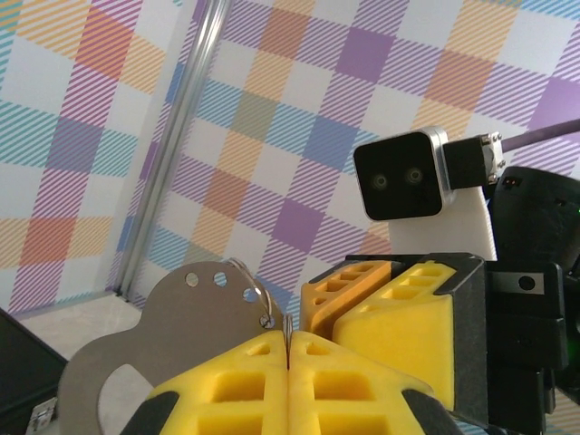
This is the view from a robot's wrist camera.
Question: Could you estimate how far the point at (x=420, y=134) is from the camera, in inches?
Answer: approx. 6.5 inches

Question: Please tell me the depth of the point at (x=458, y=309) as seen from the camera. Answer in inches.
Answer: approx. 4.3 inches

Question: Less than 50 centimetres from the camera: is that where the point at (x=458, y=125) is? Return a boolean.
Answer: false

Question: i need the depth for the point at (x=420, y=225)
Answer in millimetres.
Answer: approx. 182 millimetres

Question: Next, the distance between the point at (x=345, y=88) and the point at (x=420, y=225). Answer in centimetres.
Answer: approx. 56.7 centimetres

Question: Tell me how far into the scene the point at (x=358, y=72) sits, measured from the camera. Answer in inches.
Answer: approx. 26.7 inches

